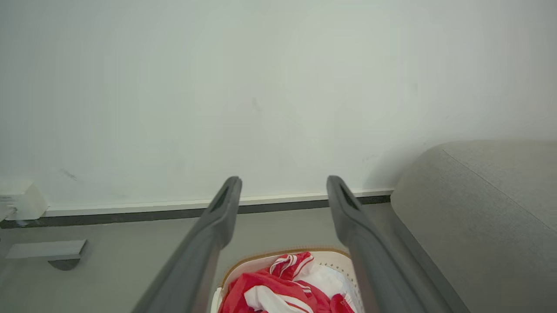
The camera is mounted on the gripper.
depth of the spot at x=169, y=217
663 mm
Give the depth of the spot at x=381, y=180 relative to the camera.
759 mm
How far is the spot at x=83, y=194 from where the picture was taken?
567 mm
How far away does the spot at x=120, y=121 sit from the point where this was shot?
480 mm
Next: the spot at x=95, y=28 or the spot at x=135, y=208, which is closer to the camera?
the spot at x=95, y=28
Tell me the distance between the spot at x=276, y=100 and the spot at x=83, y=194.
590 mm
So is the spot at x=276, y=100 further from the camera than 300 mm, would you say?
yes
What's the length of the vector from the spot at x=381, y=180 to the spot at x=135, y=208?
808 mm
